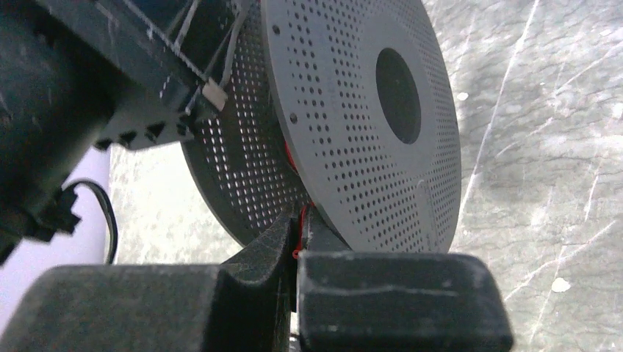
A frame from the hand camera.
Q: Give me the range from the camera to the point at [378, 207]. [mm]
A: About 146 millimeters from the camera.
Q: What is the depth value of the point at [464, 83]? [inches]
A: Around 10.7 inches.
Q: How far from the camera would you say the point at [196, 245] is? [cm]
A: Estimated at 44.3 centimeters.
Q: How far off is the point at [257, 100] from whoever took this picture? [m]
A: About 0.183 meters from the camera.
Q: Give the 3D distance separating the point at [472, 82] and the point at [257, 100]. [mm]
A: Straight line: 190 millimeters.
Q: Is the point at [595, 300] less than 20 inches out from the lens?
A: yes
